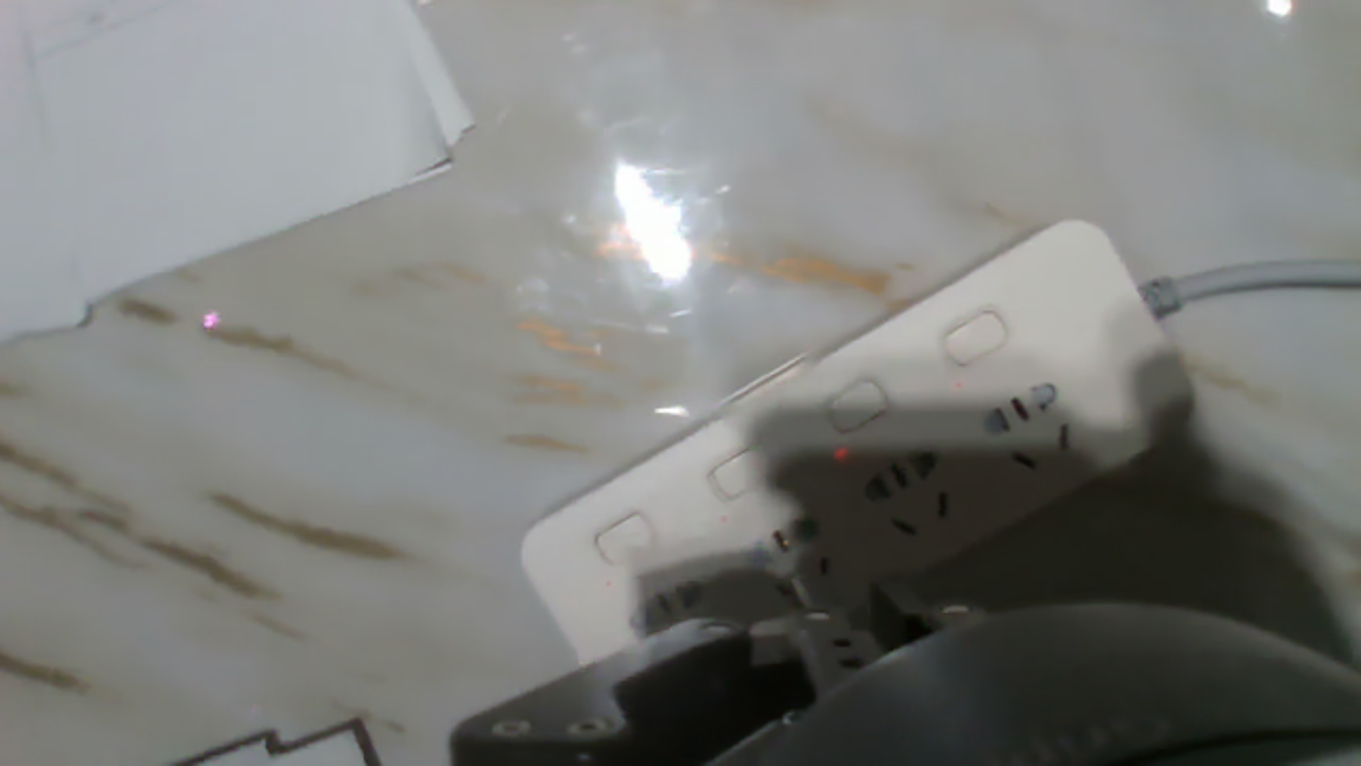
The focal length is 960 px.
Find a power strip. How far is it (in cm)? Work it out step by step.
Position in the image: (896, 447)
Edges: (563, 629), (1147, 310)
Apparent span = √((1147 - 563)² + (629 - 310)²) = 665 px
Actual span ≈ 20.4 cm
Depth = focal length × actual span / apparent span = 960 × 20.4 / 665 = 29.4 cm
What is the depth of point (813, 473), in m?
0.298
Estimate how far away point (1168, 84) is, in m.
0.314
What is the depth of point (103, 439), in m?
0.330
